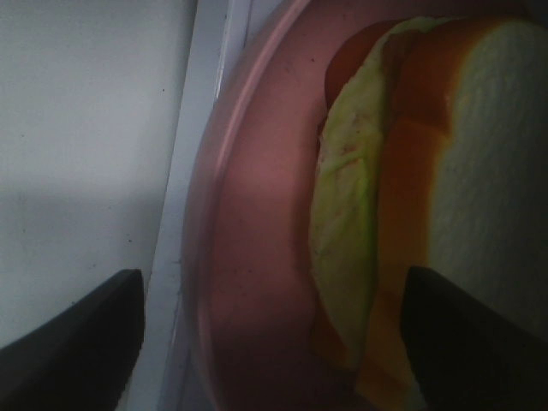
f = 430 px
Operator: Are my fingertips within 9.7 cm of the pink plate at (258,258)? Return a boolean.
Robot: True
